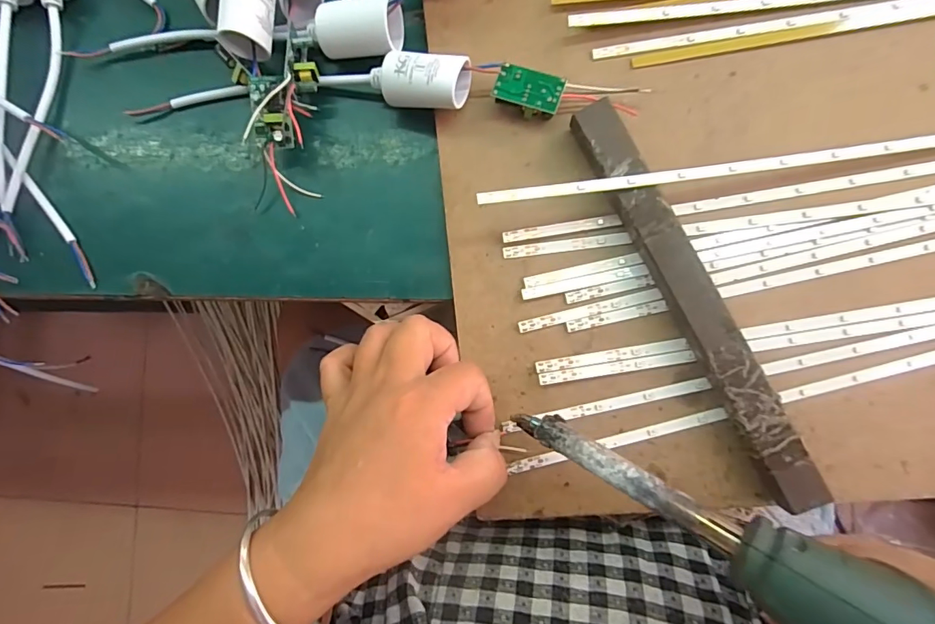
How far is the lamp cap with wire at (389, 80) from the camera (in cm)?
26.6
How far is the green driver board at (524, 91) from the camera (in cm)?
25.5
